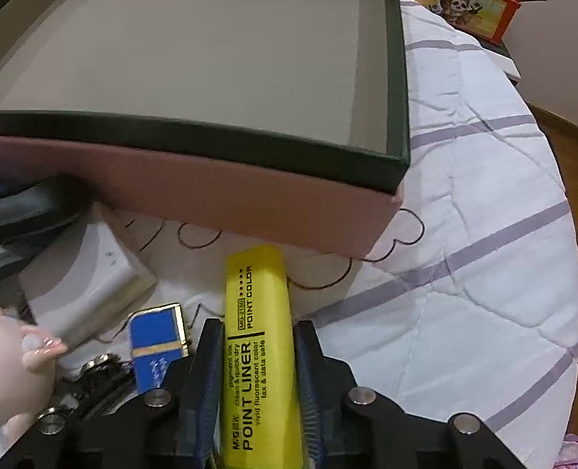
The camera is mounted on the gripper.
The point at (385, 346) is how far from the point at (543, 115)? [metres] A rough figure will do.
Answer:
roughly 1.60 m
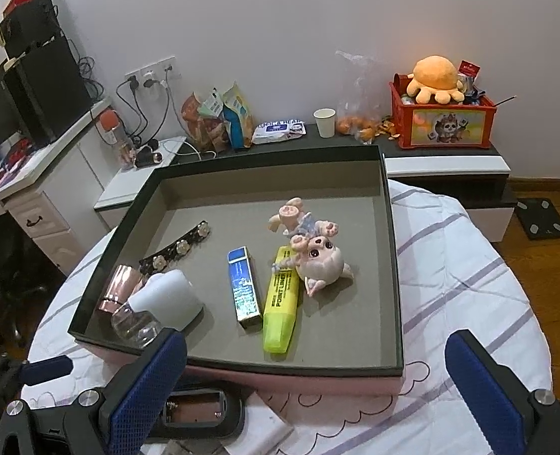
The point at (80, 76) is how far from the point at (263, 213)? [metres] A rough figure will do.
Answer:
roughly 1.20 m
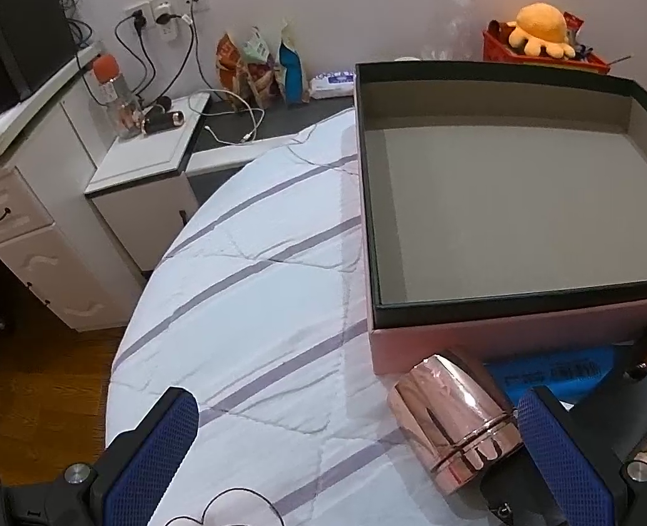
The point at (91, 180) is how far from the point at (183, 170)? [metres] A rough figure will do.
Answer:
roughly 0.30 m
